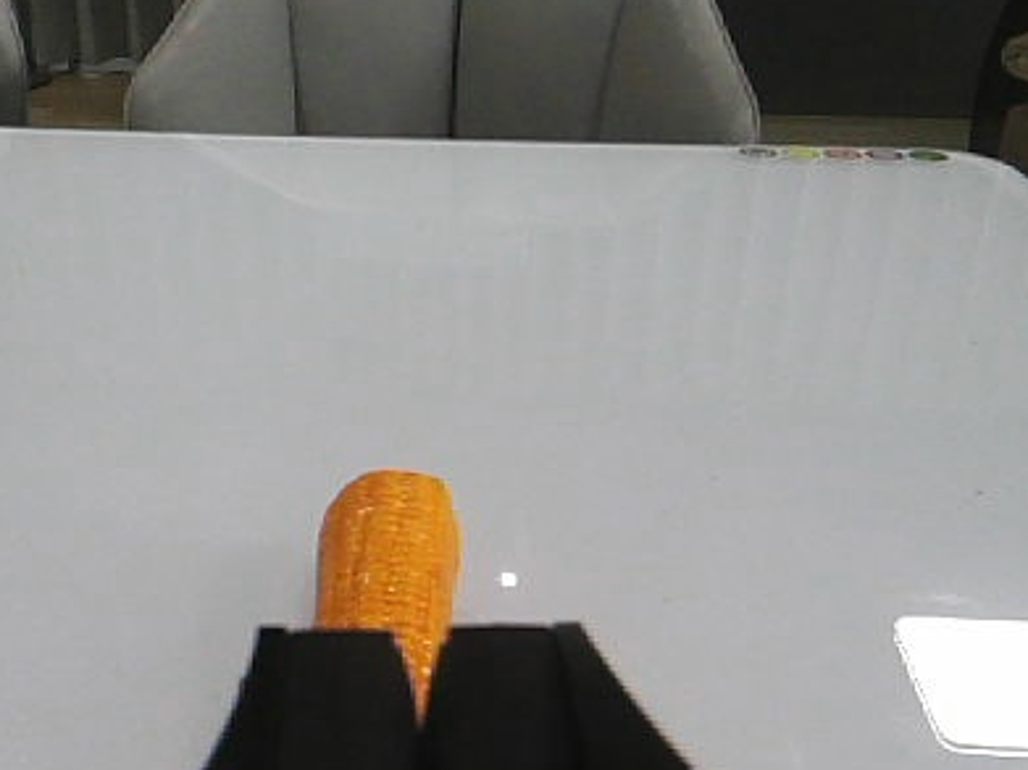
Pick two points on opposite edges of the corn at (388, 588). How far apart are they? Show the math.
Physical size ≈ 3.9 cm
Opposite edges: (318, 579), (453, 598)
Size in pixels = √((453 − 318)² + (598 − 579)²) = 136 px
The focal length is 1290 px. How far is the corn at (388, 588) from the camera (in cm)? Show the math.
Distance = focal length × physical size ÷ size in pixels = 1290 × 3.9 ÷ 136 = 37.0 cm
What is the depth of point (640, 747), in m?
0.10
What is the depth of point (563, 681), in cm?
11.0
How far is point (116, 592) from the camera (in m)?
0.43
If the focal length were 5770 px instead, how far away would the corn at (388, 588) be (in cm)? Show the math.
Distance = focal length × physical size ÷ size in pixels = 5770 × 3.9 ÷ 136 = 165.5 cm
